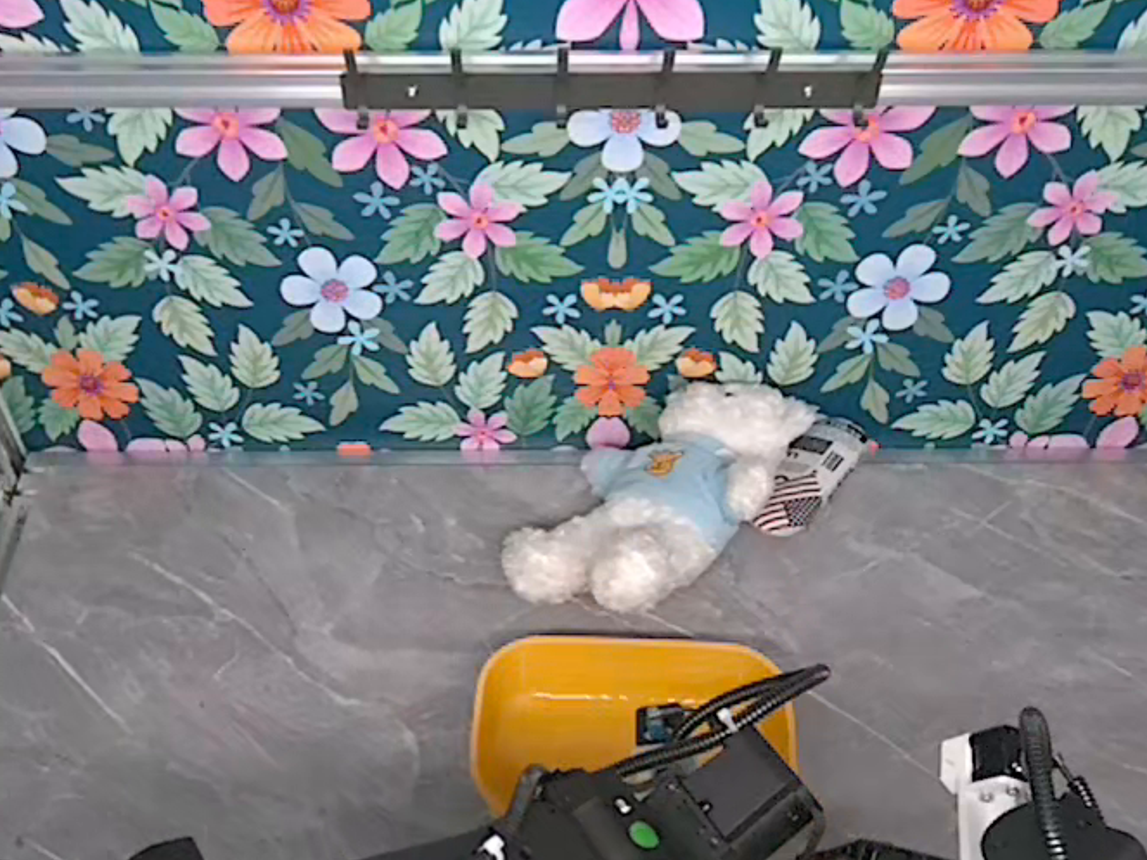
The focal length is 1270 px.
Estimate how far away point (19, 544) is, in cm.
118.1
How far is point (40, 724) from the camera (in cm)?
105.0
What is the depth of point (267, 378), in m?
1.191
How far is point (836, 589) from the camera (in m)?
1.132
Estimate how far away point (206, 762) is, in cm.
102.2
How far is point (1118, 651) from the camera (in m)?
1.092
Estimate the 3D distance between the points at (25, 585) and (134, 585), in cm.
9.8
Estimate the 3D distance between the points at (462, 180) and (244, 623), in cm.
42.0
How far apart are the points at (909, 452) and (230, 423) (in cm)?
66.9
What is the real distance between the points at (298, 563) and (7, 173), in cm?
39.9
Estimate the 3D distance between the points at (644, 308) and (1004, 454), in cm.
40.7
